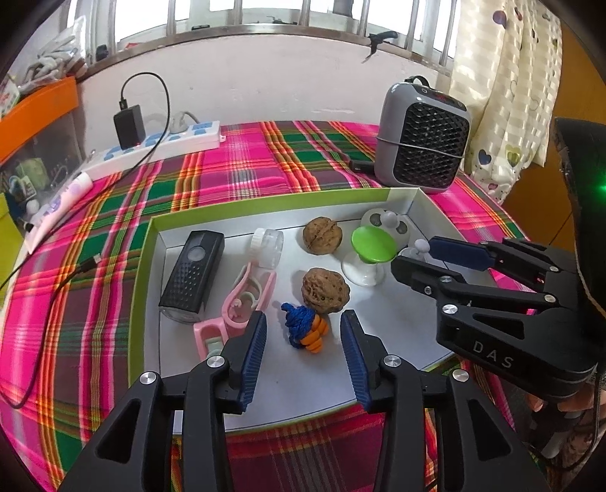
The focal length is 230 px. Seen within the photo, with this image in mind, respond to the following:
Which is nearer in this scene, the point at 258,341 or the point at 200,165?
the point at 258,341

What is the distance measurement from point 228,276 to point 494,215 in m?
0.375

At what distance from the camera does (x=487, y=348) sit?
0.065m

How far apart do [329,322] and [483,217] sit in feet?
0.934

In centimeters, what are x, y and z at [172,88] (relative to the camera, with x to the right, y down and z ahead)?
(-26.7, -34.7, 33.0)

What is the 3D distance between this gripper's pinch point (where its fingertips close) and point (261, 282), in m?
0.035

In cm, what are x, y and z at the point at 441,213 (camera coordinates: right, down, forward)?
(12.5, -4.0, 18.2)

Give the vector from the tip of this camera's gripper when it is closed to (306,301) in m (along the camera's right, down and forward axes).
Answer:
(0.002, -0.008, 0.009)

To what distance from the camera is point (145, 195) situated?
222 mm

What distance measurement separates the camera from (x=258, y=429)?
0.082 meters

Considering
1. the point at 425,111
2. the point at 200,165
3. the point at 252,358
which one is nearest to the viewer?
the point at 252,358

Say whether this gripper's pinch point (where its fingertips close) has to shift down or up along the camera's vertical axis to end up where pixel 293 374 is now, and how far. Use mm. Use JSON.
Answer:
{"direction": "down", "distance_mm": 32}

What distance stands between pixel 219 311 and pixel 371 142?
377 millimetres

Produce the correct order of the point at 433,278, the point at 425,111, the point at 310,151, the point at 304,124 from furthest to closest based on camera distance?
the point at 304,124 > the point at 310,151 > the point at 425,111 > the point at 433,278

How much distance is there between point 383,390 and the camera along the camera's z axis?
0.221ft

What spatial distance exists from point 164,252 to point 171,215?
3.5cm

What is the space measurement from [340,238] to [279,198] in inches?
2.18

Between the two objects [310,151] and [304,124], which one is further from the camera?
[304,124]

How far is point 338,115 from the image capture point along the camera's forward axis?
1.589ft

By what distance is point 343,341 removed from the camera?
0.110 meters

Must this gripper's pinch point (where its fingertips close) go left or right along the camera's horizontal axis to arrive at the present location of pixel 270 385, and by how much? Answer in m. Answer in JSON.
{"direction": "left", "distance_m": 0.018}

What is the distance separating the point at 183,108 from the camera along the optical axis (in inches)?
14.63

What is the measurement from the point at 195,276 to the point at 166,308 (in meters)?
0.027

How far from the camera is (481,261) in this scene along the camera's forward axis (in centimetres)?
13.1

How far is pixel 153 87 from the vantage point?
1.015ft

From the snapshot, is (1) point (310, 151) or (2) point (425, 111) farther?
(1) point (310, 151)

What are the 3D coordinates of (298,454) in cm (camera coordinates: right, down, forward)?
(-0.2, 10.5, 9.1)
